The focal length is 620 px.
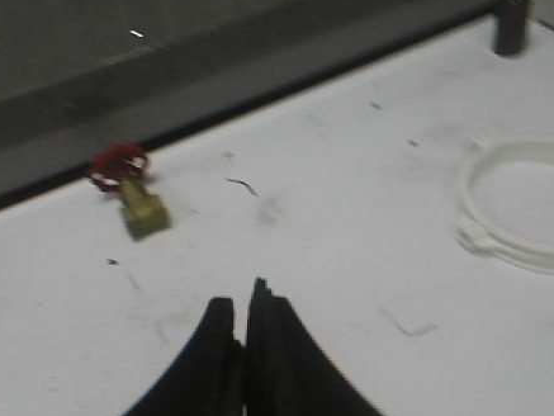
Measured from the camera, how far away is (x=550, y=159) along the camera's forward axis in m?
0.503

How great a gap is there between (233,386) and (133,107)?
477 mm

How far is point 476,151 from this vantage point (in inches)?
20.28

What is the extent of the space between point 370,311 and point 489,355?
76 mm

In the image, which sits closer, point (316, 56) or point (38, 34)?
point (38, 34)

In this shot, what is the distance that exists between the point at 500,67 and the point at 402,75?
0.299ft

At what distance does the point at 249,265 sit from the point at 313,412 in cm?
37.7

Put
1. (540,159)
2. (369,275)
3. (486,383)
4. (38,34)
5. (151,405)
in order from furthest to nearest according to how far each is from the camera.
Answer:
(540,159) > (38,34) > (369,275) > (486,383) > (151,405)

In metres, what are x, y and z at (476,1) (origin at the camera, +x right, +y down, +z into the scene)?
(0.209, -0.217, 0.666)

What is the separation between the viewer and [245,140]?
56.6 centimetres

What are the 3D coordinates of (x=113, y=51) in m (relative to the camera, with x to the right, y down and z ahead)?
(-0.134, -0.129, 0.506)

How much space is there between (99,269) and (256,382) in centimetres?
38.6

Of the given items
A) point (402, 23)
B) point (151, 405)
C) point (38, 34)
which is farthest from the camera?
point (402, 23)

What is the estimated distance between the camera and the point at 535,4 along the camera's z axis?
650 millimetres

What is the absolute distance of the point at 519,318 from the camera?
39.8cm

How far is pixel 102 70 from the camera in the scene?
50.4 cm

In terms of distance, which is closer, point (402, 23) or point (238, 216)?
point (238, 216)

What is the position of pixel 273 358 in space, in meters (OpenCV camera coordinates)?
(-0.001, 0.023, 0.095)

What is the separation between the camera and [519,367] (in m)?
0.374

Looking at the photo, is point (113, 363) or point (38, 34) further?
point (38, 34)

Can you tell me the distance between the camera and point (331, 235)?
46.9 centimetres

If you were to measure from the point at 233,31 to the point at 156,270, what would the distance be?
22.1 cm

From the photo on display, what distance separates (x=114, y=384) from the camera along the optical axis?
1.289ft
